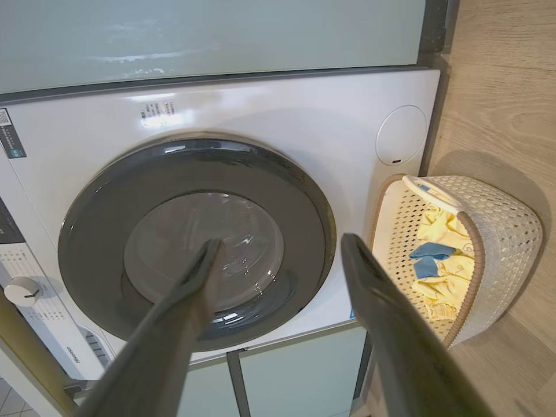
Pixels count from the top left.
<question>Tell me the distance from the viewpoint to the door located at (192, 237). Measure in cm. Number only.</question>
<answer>53.5</answer>
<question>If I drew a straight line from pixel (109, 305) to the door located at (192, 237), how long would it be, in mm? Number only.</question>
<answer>192</answer>
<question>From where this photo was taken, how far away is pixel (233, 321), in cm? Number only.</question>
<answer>63.4</answer>
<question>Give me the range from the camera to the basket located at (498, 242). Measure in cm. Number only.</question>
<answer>35.4</answer>
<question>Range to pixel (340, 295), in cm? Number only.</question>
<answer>70.0</answer>
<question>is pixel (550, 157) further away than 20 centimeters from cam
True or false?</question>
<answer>True.</answer>
